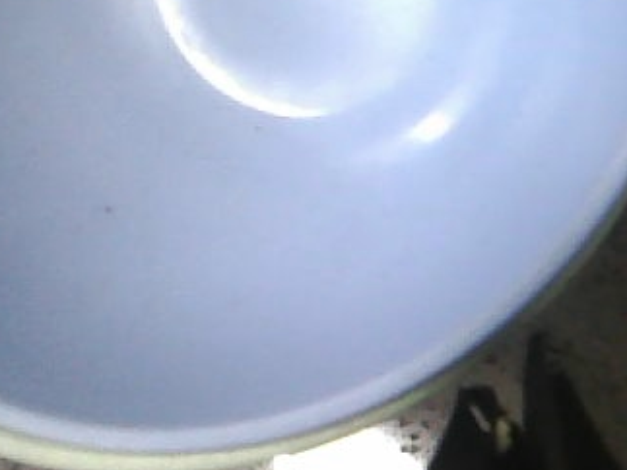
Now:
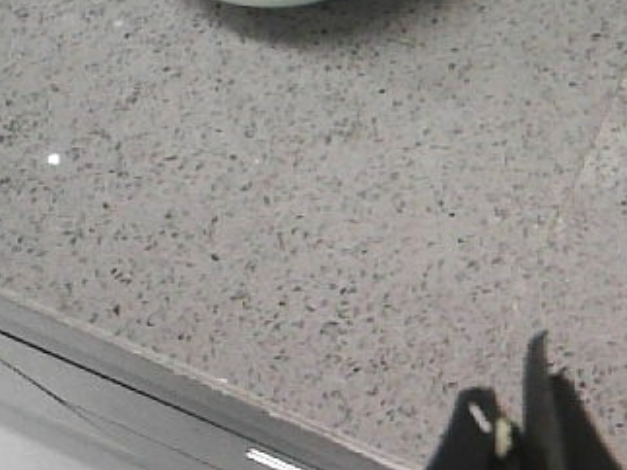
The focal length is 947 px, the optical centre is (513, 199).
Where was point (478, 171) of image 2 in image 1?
out of view
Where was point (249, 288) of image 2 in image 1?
out of view
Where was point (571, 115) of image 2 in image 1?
out of view
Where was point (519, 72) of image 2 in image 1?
out of view
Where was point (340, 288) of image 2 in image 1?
out of view
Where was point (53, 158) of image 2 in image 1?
out of view
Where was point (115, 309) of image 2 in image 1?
out of view
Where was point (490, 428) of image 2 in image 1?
on the gripper
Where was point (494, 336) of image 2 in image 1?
out of view
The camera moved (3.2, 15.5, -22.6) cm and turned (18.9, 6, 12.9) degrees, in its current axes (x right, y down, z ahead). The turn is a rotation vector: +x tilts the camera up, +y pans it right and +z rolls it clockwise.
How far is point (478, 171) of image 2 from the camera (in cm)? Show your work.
In image 1: out of view, so can't triangulate
Depth: about 33.0 cm
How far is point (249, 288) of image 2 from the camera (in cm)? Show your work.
In image 1: out of view, so can't triangulate
Depth: about 31.3 cm
